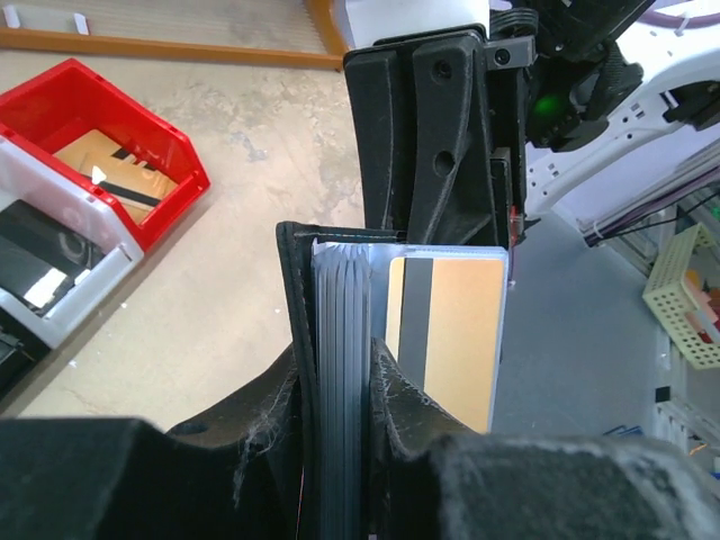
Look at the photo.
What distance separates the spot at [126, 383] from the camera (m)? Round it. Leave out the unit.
0.42

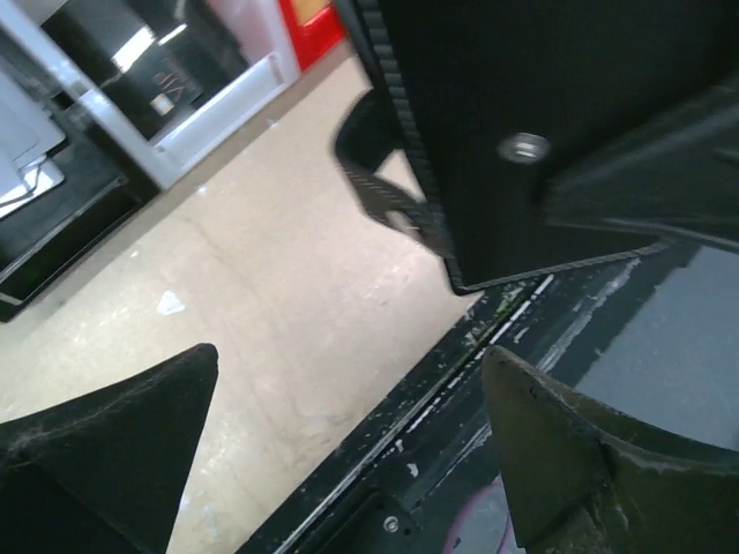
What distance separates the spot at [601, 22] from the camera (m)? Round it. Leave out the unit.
0.07

